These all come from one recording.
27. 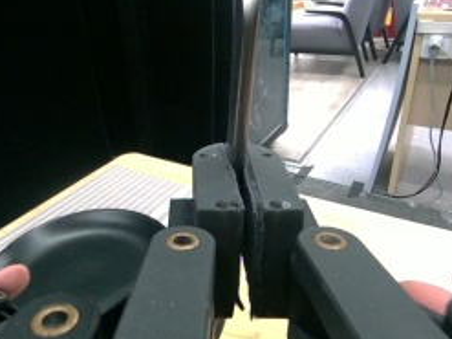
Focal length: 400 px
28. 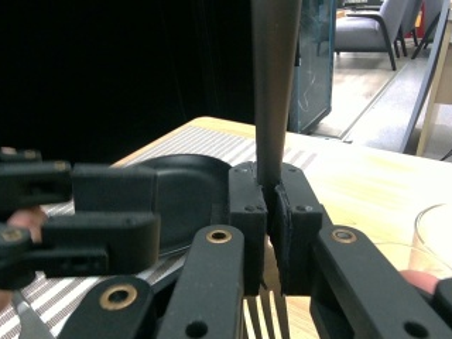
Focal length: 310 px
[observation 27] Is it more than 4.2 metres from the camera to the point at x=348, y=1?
No

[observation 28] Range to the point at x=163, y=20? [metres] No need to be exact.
1.3 metres

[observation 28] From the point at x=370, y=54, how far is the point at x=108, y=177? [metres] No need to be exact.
4.0 metres

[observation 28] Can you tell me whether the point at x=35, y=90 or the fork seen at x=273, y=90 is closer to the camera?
The fork seen at x=273, y=90

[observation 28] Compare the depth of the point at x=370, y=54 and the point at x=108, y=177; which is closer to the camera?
The point at x=108, y=177

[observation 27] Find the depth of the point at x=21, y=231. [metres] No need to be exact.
0.5 metres

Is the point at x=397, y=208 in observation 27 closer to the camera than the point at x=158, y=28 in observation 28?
No

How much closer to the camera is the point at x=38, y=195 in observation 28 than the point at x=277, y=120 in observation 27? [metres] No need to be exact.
2.0 metres

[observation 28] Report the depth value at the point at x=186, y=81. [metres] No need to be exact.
1.5 metres

